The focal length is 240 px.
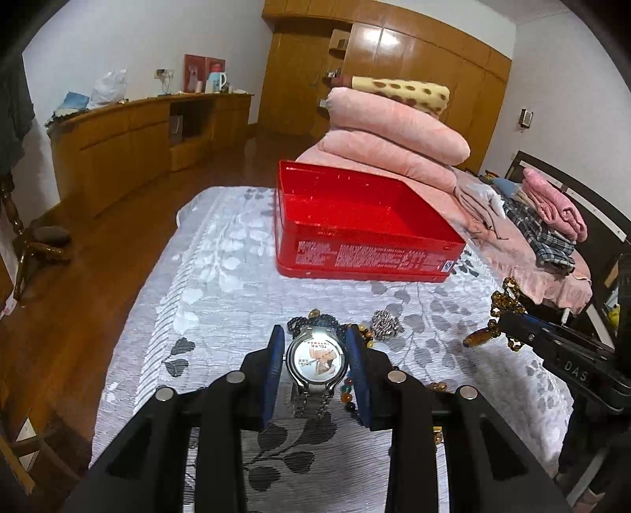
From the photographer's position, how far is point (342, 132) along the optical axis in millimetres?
899

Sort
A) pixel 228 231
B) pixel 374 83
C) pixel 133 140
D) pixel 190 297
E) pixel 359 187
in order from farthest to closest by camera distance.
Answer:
pixel 133 140 > pixel 374 83 > pixel 359 187 > pixel 228 231 > pixel 190 297

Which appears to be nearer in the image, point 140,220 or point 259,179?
point 140,220

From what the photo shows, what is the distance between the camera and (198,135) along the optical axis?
5.726 feet

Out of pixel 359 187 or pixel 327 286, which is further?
pixel 359 187

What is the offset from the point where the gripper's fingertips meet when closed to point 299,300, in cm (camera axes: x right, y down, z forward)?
(-1.6, -0.3, 11.3)

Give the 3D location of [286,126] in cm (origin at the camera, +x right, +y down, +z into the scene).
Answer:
(-47.2, -227.9, 337.2)

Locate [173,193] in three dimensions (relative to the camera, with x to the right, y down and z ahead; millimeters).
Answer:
(-921, -489, 1324)

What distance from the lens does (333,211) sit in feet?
1.368

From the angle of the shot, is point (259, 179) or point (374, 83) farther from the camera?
point (259, 179)

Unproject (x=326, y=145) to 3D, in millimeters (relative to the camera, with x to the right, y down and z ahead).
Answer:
(47, -523, 929)

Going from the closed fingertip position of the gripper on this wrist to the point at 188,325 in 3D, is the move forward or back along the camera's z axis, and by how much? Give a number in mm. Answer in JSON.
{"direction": "forward", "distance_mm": 59}

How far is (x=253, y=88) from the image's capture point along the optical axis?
284.1 centimetres

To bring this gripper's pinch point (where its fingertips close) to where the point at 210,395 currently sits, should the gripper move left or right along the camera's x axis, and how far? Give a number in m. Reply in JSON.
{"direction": "left", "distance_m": 0.033}

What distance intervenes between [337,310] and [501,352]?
0.226m

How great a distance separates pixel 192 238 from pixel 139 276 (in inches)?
30.75

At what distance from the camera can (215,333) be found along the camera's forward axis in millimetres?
191

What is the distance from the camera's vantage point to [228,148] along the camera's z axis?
2.236 m

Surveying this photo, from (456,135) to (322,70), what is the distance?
3.075 meters

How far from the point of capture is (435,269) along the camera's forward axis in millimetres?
297

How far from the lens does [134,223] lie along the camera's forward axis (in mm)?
1031

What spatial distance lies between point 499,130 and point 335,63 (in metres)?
2.504

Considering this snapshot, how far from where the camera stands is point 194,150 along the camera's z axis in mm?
1610

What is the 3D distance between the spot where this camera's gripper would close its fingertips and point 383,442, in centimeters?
11.0

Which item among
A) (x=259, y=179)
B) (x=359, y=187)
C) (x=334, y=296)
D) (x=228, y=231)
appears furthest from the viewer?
(x=259, y=179)

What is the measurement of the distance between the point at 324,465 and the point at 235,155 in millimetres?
2461

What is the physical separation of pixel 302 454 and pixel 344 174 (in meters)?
0.425
